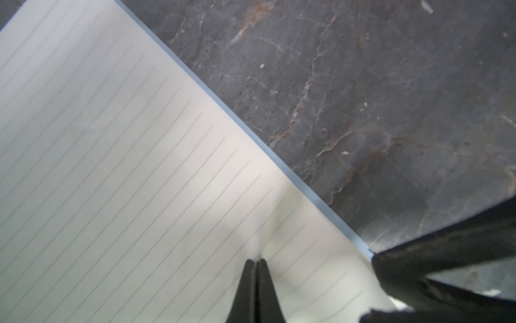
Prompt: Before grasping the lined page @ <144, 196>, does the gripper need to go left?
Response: yes

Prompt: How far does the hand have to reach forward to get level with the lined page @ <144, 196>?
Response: 2.1 centimeters ahead.

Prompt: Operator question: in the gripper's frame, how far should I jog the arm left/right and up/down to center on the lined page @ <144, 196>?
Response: It's 6.4 centimeters to the left and 2.6 centimeters up in the gripper's frame.

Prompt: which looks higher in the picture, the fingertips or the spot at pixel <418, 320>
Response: In the picture, the fingertips appear higher than the spot at pixel <418, 320>.

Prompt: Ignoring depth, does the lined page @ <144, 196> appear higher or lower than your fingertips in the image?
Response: In the image, the lined page @ <144, 196> appears higher than the fingertips.

